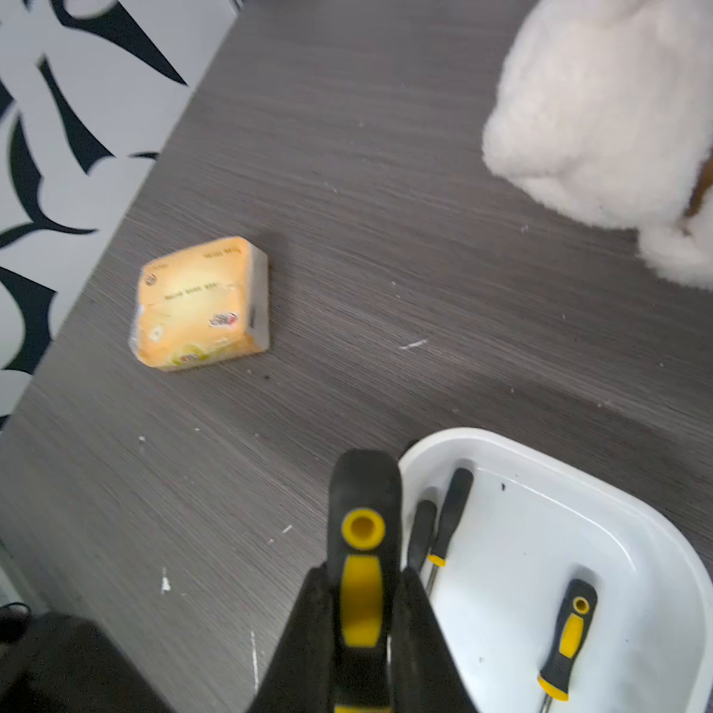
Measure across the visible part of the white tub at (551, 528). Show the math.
Actual size: about 14.7 cm
Edges: (442, 570), (705, 570)
Apparent size = 705 - 442 = 263 px
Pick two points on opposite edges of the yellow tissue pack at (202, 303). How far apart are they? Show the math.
Actual size: about 13.7 cm
Edges: (134, 317), (267, 290)
Apparent size = sqrt((267 - 134)^2 + (317 - 290)^2) = 136 px
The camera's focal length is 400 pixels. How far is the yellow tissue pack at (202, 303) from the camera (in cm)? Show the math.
Distance from the camera = focal length * actual size / apparent size = 400 * 13.7 / 136 = 40.3 cm
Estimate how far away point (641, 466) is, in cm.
25.3
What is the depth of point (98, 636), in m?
0.14
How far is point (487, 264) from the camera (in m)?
0.33
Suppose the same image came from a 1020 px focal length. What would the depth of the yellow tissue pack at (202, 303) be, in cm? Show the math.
Distance from the camera = focal length * actual size / apparent size = 1020 * 13.7 / 136 = 102.8 cm
